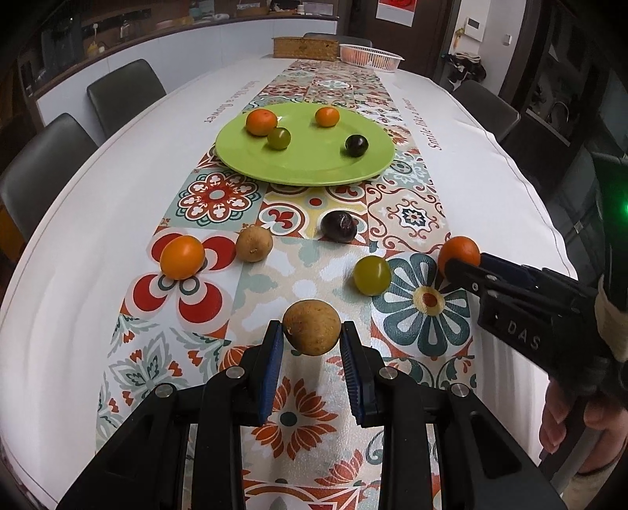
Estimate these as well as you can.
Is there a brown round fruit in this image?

Yep

